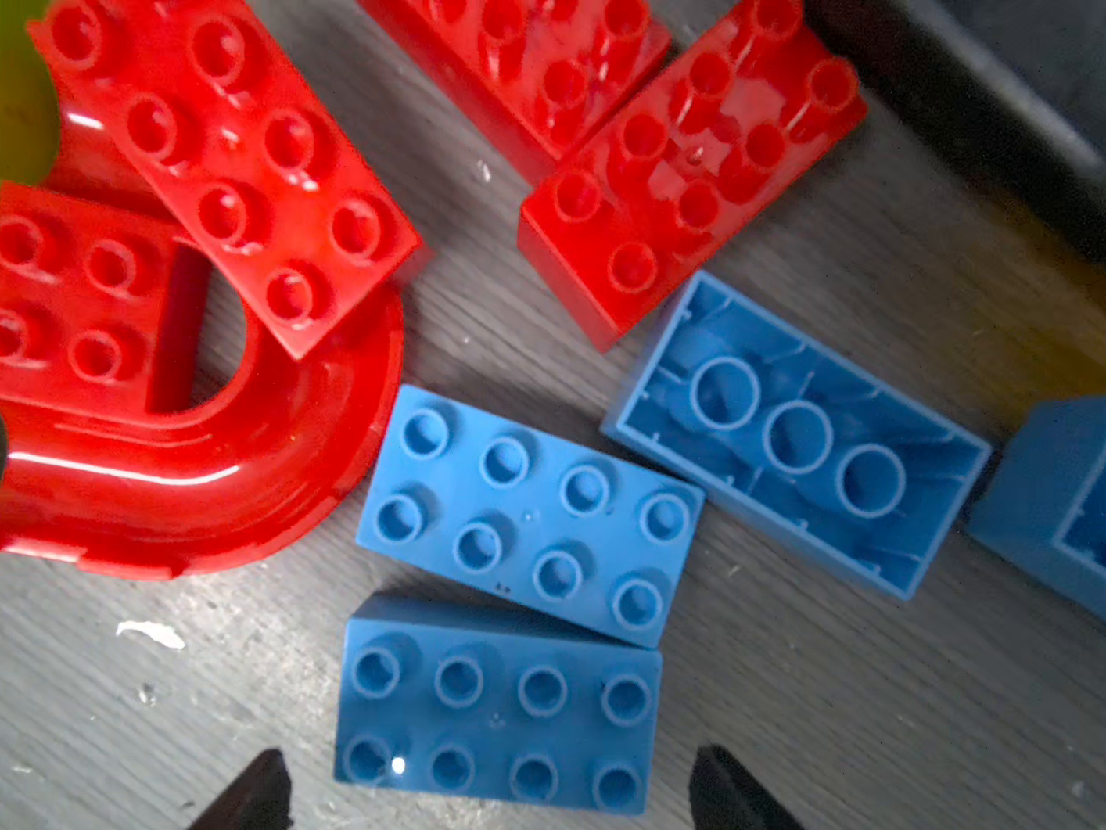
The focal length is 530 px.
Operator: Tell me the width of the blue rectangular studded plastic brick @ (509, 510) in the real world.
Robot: Around 3.1 centimetres.
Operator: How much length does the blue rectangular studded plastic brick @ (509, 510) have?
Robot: Around 6.3 centimetres.
